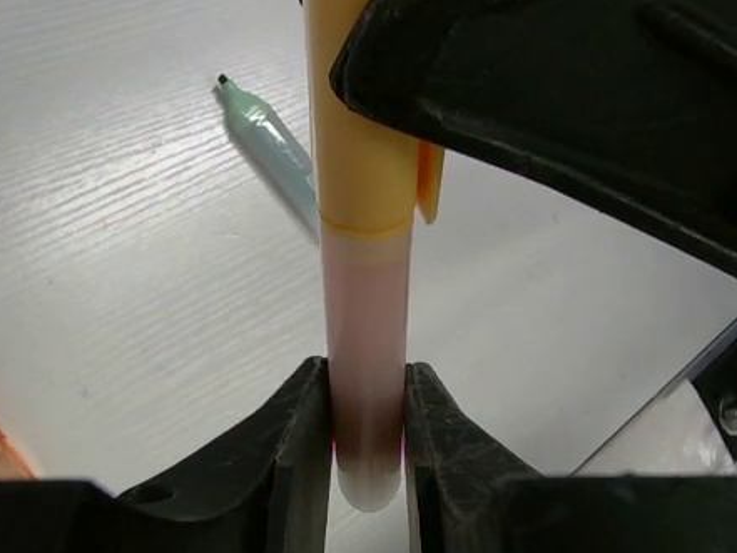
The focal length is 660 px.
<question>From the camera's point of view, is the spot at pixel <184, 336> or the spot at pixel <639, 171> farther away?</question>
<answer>spot at pixel <184, 336></answer>
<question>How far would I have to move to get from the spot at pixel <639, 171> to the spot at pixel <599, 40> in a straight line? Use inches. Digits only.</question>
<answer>0.8</answer>
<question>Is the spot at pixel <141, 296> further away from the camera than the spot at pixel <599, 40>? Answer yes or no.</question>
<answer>Yes.</answer>
